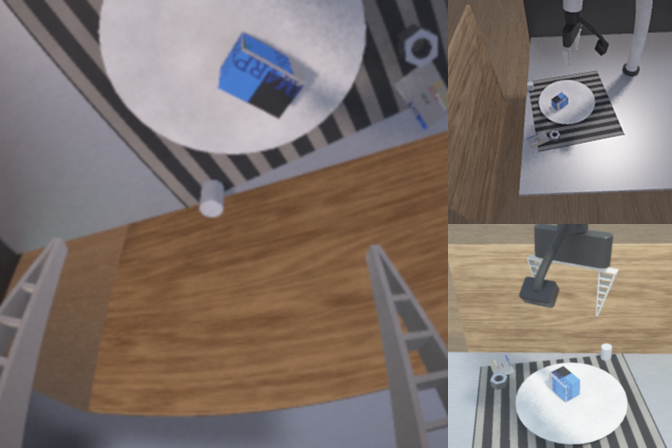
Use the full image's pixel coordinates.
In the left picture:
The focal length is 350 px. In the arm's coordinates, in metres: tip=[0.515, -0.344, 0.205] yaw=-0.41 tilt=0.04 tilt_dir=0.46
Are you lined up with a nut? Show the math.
Nut: pixel (426, 48)
Going straight down, the gripper lands at: (227, 22)
Error right in the picture ≈ 0.212 m
Error up in the picture ≈ -0.009 m
Picture right, in the arm's axes = (cos(yaw), sin(yaw)) = (cos(-0.41), sin(-0.41)) = (0.917, -0.399)
Picture up, in the arm's axes = (-sin(yaw), cos(yaw)) = (0.399, 0.917)
Move = error right * picture right + error up * picture up = 0.212 * (0.917, -0.399) + (-0.009) * (0.399, 0.917) = (0.191, -0.093) m
Goal = tip + move = (0.515, -0.344) + (0.191, -0.093) = (0.706, -0.437) m
Length of the move = sqrt(0.191^2 + (-0.093)^2) = 0.212 m
Lined up (within 0.02 m)? 0.212 >= 0.02, so no
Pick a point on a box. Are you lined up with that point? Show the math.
Box: pixel (261, 76)
Going straight down, the gripper lands at: (227, 22)
Error right in the picture ≈ 0.031 m
Error up in the picture ≈ -0.036 m
Picture right, in the arm's axes = (cos(yaw), sin(yaw)) = (cos(-0.41), sin(-0.41)) = (0.917, -0.399)
Picture up, in the arm's axes = (-sin(yaw), cos(yaw)) = (0.399, 0.917)
Move = error right * picture right + error up * picture up = 0.031 * (0.917, -0.399) + (-0.036) * (0.399, 0.917) = (0.014, -0.045) m
Goal = tip + move = (0.515, -0.344) + (0.014, -0.045) = (0.529, -0.389) m
Length of the move = sqrt(0.014^2 + (-0.045)^2) = 0.047 m
Lined up (within 0.02 m)? 0.047 >= 0.02, so no
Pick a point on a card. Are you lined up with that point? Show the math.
Card: pixel (426, 95)
Going straight down, the gripper lands at: (227, 22)
Error right in the picture ≈ 0.235 m
Error up in the picture ≈ -0.071 m
Picture right, in the arm's axes = (cos(yaw), sin(yaw)) = (cos(-0.41), sin(-0.41)) = (0.917, -0.399)
Picture up, in the arm's axes = (-sin(yaw), cos(yaw)) = (0.399, 0.917)
Move = error right * picture right + error up * picture up = 0.235 * (0.917, -0.399) + (-0.071) * (0.399, 0.917) = (0.187, -0.159) m
Goal = tip + move = (0.515, -0.344) + (0.187, -0.159) = (0.702, -0.503) m
Length of the move = sqrt(0.187^2 + (-0.159)^2) = 0.245 m
Lined up (within 0.02 m)? 0.245 >= 0.02, so no
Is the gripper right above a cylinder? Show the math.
Cylinder: pixel (212, 198)
Going straight down, the gripper lands at: (227, 22)
Error right in the picture ≈ -0.020 m
Error up in the picture ≈ -0.206 m
Picture right, in the arm's axes = (cos(yaw), sin(yaw)) = (cos(-0.41), sin(-0.41)) = (0.917, -0.399)
Picture up, in the arm's axes = (-sin(yaw), cos(yaw)) = (0.399, 0.917)
Move = error right * picture right + error up * picture up = -0.020 * (0.917, -0.399) + (-0.206) * (0.399, 0.917) = (-0.101, -0.181) m
Goal = tip + move = (0.515, -0.344) + (-0.101, -0.181) = (0.414, -0.525) m
Length of the move = sqrt((-0.101)^2 + (-0.181)^2) = 0.207 m
Lined up (within 0.02 m)? 0.207 >= 0.02, so no
